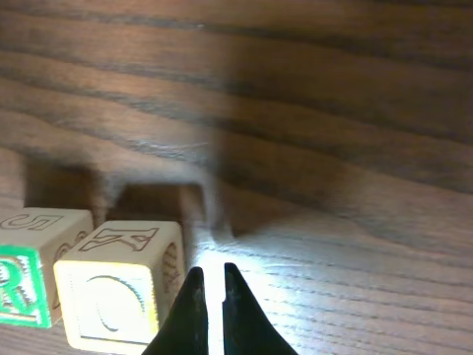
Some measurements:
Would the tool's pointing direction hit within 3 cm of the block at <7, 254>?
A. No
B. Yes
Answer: A.
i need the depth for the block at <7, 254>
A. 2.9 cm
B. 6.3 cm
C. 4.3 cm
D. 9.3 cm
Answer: D.
